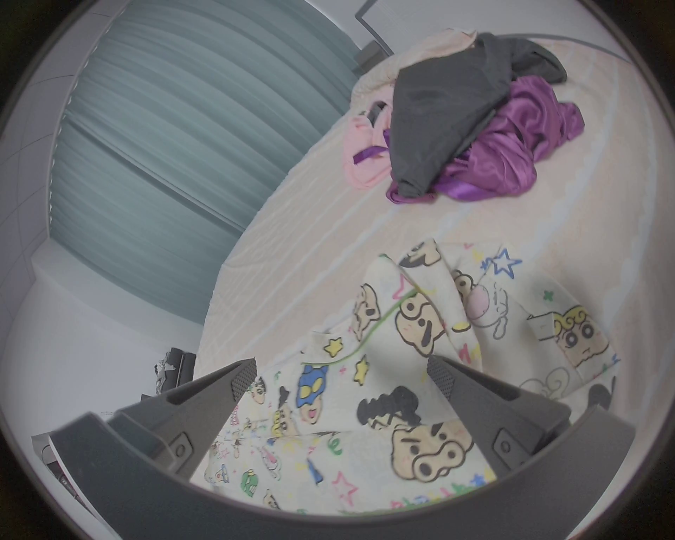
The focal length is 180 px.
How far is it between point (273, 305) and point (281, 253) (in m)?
0.149

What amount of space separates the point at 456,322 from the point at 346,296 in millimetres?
136

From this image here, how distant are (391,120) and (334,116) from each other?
127.8 cm

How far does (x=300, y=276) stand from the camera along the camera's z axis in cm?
32.1

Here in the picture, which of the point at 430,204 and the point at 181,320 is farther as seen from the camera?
the point at 181,320

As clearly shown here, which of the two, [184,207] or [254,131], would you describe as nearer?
[254,131]

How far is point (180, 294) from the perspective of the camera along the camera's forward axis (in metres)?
1.661

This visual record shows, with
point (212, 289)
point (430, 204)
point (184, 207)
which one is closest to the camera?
point (430, 204)

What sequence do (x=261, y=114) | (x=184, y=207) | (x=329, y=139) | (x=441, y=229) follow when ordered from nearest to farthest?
(x=441, y=229), (x=329, y=139), (x=261, y=114), (x=184, y=207)

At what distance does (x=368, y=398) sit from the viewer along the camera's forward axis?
11.2 centimetres

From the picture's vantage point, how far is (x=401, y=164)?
0.597 ft

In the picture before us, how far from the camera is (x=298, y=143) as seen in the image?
1.182 meters

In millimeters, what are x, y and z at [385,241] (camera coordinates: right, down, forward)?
(58, -36, 216)

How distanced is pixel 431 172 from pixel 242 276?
2.214 ft

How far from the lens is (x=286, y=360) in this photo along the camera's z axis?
20.9cm

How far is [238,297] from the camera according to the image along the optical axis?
56.1 centimetres

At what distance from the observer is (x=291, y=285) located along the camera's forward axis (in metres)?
0.330

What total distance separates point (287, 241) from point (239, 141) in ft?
3.932

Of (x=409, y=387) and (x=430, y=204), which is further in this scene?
(x=430, y=204)

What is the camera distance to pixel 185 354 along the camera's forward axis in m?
1.673

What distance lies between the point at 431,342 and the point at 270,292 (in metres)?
0.347

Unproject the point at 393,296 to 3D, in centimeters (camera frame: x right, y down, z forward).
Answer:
(4.1, 1.9, 12.8)

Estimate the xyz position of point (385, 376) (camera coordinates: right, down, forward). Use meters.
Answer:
(0.034, 0.073, 0.114)
